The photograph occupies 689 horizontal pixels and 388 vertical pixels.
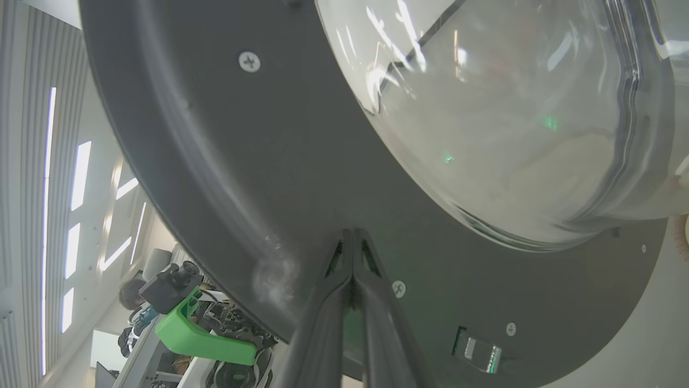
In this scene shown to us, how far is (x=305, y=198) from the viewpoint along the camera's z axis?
88 millimetres

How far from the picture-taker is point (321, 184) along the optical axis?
0.292 feet

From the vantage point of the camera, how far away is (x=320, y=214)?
0.288 feet

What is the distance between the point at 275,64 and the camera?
8.5 cm

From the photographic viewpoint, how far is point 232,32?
81 millimetres

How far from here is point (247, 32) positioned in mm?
81

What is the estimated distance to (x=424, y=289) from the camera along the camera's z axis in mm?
101
